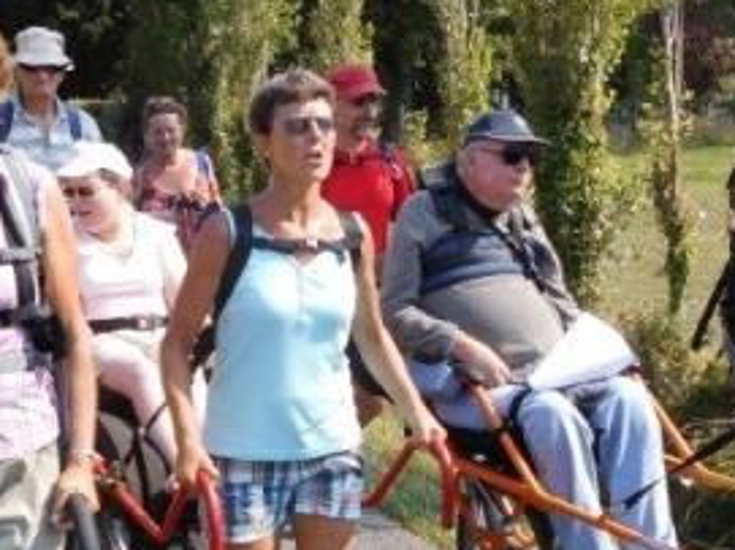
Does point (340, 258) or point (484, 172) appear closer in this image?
point (340, 258)

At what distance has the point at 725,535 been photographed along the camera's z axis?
6.90 m

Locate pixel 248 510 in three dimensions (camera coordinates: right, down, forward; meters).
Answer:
(-0.31, 0.61, 3.42)

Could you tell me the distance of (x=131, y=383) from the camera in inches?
182

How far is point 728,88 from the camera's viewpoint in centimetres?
4092

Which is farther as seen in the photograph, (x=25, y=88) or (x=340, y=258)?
(x=25, y=88)

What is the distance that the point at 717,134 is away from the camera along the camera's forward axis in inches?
1508

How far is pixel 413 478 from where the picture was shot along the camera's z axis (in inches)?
262

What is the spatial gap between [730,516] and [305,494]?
422 centimetres

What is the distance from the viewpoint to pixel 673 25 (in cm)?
947

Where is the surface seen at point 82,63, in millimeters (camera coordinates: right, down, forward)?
(-6885, -5095, 32339)

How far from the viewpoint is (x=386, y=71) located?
98.8ft

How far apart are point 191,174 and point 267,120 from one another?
3.81 meters

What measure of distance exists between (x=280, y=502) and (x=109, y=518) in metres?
1.30

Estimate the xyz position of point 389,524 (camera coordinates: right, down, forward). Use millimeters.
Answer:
(98, 1135, 6037)

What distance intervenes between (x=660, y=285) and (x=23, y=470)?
441 inches

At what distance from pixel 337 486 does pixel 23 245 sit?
1045 mm

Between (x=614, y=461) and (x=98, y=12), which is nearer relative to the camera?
(x=614, y=461)

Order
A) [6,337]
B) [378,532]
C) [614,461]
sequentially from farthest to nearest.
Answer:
[378,532]
[614,461]
[6,337]

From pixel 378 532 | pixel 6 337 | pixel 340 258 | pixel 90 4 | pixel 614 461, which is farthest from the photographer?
pixel 90 4

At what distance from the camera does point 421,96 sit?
106 ft

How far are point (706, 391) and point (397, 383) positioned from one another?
16.4 feet

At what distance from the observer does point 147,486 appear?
14.9 ft
